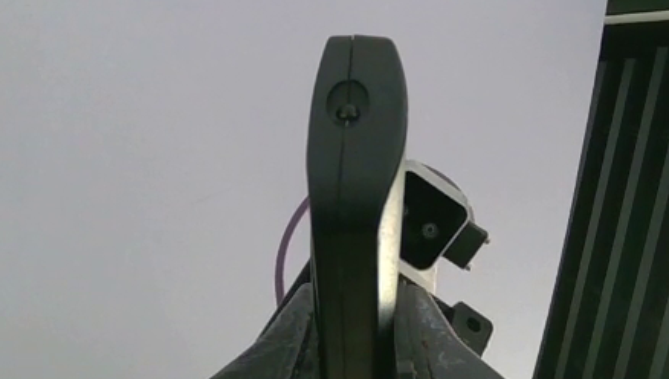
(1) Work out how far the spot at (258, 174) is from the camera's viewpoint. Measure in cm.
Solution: 83.1 cm
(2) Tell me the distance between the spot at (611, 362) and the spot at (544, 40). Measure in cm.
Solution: 194.0 cm
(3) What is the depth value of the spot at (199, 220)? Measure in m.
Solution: 0.817 m
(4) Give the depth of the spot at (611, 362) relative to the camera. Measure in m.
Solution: 2.461 m
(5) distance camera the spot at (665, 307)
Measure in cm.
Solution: 231.5 cm
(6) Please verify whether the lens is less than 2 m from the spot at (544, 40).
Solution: Yes
